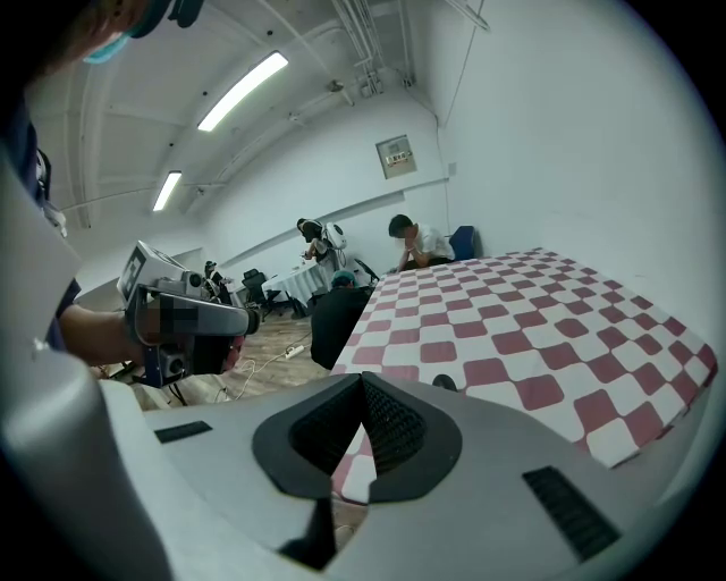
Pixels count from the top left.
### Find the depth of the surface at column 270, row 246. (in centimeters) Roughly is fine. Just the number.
321

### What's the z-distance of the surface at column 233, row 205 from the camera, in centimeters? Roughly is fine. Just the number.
300

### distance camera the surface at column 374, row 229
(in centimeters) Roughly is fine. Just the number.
262

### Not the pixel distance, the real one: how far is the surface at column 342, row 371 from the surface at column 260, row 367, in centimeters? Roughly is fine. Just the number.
190

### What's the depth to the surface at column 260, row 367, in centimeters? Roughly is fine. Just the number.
173

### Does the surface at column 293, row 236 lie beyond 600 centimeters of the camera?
Nope

